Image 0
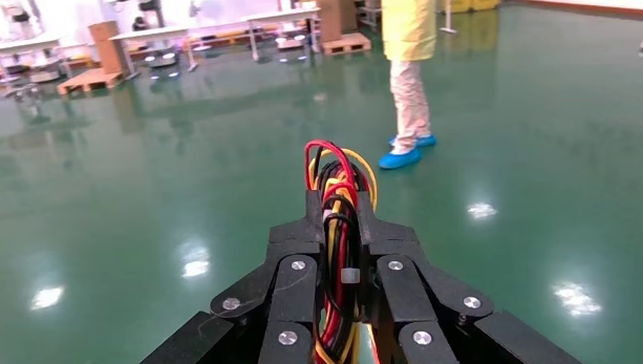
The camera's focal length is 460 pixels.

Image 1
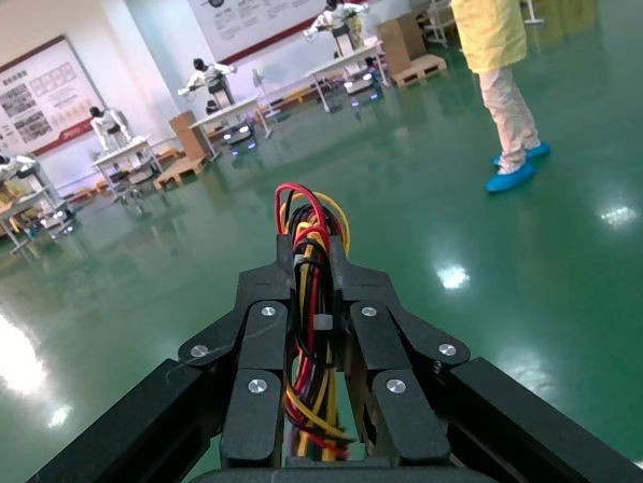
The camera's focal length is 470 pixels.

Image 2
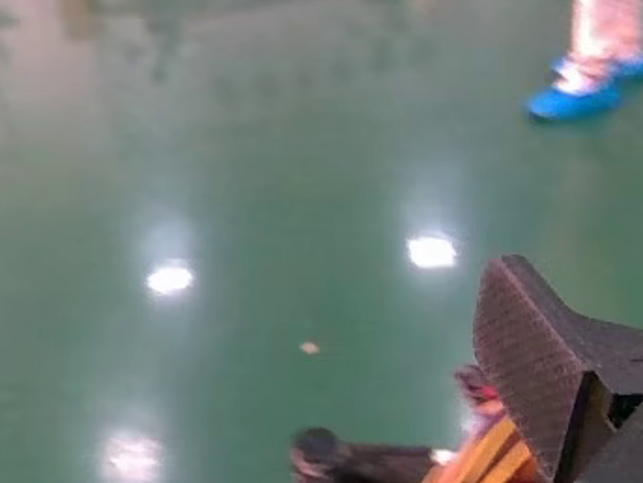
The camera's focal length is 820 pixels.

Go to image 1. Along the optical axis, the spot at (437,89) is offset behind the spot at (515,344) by 396 cm.
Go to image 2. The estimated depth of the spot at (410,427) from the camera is 174 cm.
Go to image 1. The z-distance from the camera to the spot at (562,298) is 190 cm.
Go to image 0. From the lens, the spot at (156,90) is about 593 cm away.
